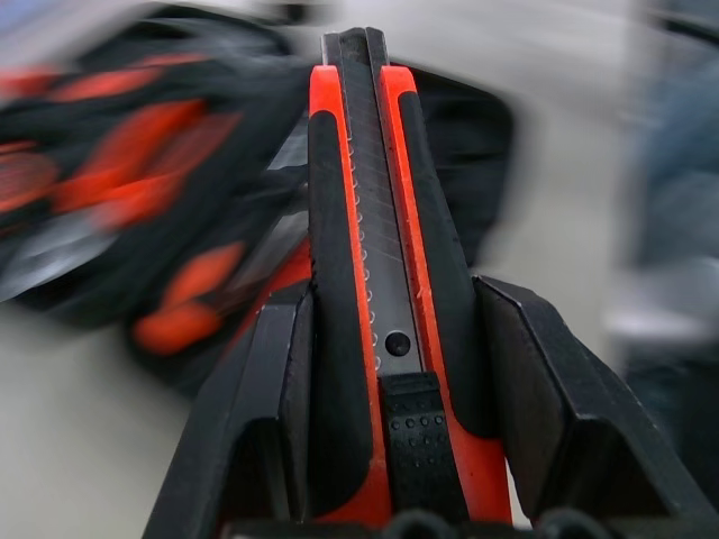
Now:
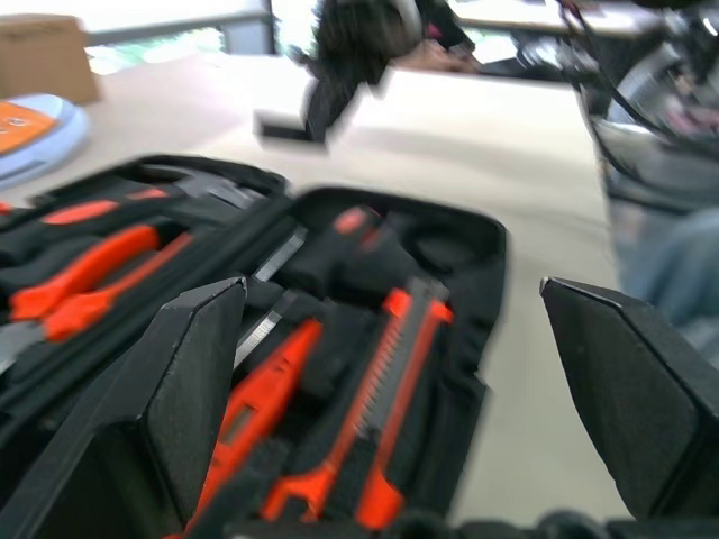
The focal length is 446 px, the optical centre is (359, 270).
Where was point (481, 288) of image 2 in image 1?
[492, 188]
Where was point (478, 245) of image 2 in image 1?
[491, 133]
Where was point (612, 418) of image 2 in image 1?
on the gripper
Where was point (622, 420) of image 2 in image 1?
on the gripper
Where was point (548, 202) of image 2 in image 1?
[568, 70]
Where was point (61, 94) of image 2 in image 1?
out of view
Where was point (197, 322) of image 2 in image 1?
on the gripper
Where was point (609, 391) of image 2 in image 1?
on the gripper
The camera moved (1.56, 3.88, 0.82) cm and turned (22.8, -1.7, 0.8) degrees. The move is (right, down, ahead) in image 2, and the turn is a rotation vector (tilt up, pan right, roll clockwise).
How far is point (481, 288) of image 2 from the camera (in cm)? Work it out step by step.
Match in image 1: (492, 188)
Lens distortion: small
Without the rotation = (492, 188) rotated by (-22.8, 1.7, -0.8) degrees = (508, 366)
Shift in y = 366 - 288 = 78 px
Pixels from centre = 366 - 270 = 96 px
Depth = (focal length * move down - pixels from centre * move ahead) / shift = (446 * 3.88 - 96 * 0.82) / 78 = (1730.48 - 78.72) / 78 = 1651.76 / 78 = 21.2 cm
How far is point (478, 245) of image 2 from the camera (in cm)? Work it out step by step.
Match in image 1: (491, 133)
Lens distortion: small
Without the rotation = (491, 133) rotated by (-22.8, 1.7, -0.8) degrees = (499, 312)
Shift in y = 312 - 245 = 67 px
Pixels from centre = 312 - 270 = 42 px
Depth = (focal length * move down - pixels from centre * move ahead) / shift = (446 * 3.88 - 42 * 0.82) / 67 = (1730.48 - 34.44) / 67 = 1696.04 / 67 = 25.3 cm
